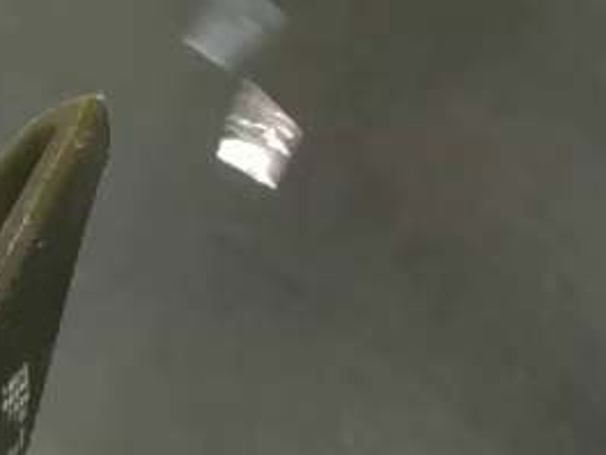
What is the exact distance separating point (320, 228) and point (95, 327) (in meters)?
0.10

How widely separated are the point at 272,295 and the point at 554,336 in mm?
90

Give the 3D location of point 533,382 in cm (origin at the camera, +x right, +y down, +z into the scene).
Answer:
(6.9, 4.6, 22.5)

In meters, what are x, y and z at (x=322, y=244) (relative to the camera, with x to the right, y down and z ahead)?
(0.006, 0.005, 0.238)

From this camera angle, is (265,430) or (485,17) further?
(265,430)

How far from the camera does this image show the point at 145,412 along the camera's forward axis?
28.7cm

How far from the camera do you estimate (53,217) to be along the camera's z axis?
0.10 metres

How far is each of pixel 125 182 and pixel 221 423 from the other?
93mm

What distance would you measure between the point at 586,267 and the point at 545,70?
0.06 metres

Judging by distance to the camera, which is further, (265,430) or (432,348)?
(265,430)

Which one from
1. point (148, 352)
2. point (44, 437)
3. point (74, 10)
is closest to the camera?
point (74, 10)

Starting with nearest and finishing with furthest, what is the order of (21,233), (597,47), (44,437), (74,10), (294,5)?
(21,233)
(597,47)
(294,5)
(74,10)
(44,437)

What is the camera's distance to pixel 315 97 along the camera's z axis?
225 mm

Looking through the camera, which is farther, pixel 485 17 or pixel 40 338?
pixel 485 17

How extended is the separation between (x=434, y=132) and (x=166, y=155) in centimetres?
9.2

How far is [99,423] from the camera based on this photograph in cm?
29.7

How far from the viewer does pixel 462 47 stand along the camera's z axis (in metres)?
0.20

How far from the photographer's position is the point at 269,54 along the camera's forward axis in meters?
0.23

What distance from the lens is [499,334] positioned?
225 mm

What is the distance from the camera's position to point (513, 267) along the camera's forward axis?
21.7 cm

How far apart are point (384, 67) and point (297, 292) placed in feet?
0.26

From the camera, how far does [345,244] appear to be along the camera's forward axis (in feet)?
0.77

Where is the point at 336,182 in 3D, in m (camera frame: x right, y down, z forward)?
(0.010, -0.014, 0.231)
